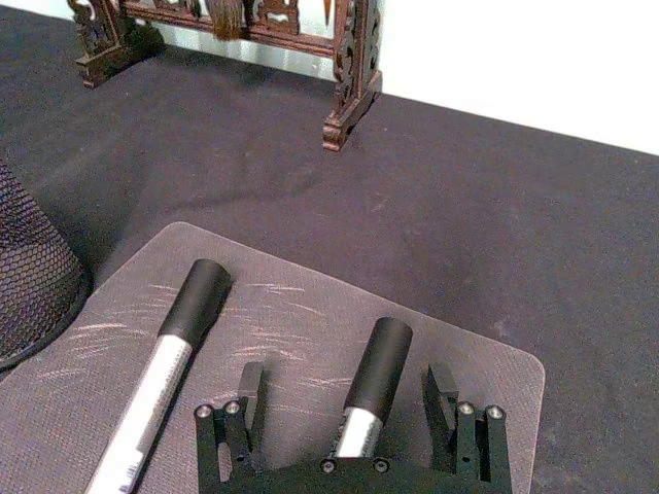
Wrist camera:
How much more distant than the surface at (616, 450) is the surface at (178, 155)?
A: 0.245 m B: 0.138 m
Answer: B
Determine whether the surface at (347, 270) or the surface at (249, 408) is closer to the camera.
A: the surface at (347, 270) B: the surface at (249, 408)
Answer: B
Work out how far the surface at (133, 306) is from the camera's viewpoint.
A: 0.062 m B: 0.094 m C: 0.218 m D: 0.143 m
Answer: C
how far apart the surface at (527, 477) and the surface at (133, 306)
A: 0.117 m B: 0.068 m C: 0.203 m
Answer: C
Does the surface at (527, 477) lie farther from the camera than the surface at (362, 142)?
A: No B: Yes
Answer: A
